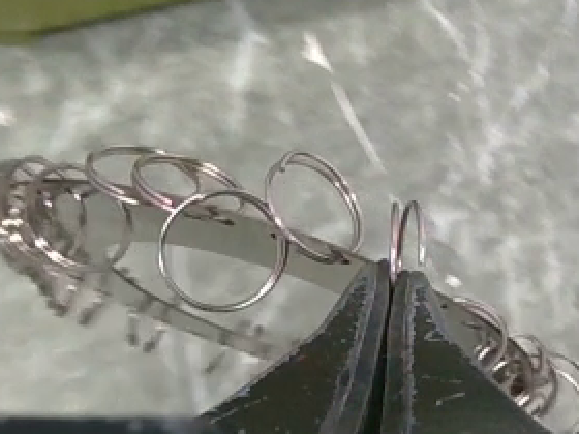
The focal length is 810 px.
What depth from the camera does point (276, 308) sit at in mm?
436

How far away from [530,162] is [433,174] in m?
0.067

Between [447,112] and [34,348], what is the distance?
0.266m

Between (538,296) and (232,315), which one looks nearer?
(232,315)

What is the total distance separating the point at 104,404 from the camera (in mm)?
407

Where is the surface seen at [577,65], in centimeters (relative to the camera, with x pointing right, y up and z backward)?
(19.6, 10.4, -52.6)

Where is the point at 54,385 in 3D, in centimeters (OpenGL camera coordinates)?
(-10.8, -7.9, -40.7)

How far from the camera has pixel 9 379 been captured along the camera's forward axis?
0.406m

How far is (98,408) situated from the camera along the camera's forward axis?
406 mm

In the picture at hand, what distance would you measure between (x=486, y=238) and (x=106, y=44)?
0.802 ft

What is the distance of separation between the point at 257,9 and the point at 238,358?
0.214 meters

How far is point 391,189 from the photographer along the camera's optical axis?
1.544ft

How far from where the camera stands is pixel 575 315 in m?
0.459

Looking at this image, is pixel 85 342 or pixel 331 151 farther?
pixel 331 151

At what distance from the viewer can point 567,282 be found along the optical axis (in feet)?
1.530

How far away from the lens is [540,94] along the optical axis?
513 millimetres

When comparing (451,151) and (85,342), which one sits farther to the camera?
(451,151)
